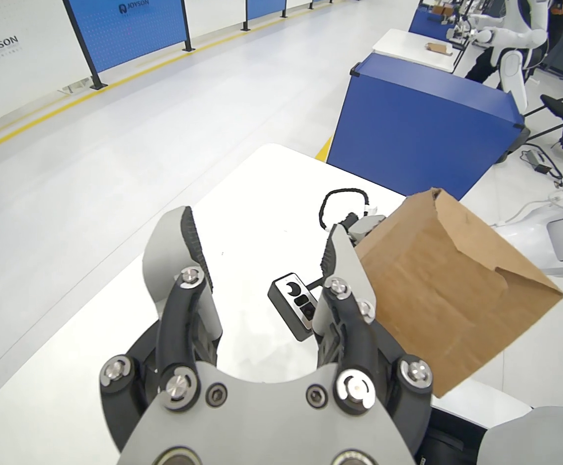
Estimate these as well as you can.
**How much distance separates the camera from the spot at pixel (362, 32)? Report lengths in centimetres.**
Approx. 419.6 centimetres

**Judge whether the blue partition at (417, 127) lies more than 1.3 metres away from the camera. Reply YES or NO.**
NO

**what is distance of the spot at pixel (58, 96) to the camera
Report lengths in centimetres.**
Approx. 212.5 centimetres

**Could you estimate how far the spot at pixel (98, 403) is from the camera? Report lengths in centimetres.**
Approx. 33.5 centimetres

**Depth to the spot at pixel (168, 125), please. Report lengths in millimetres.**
Approx. 1983 millimetres

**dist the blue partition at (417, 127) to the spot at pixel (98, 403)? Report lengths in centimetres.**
Approx. 121.7 centimetres

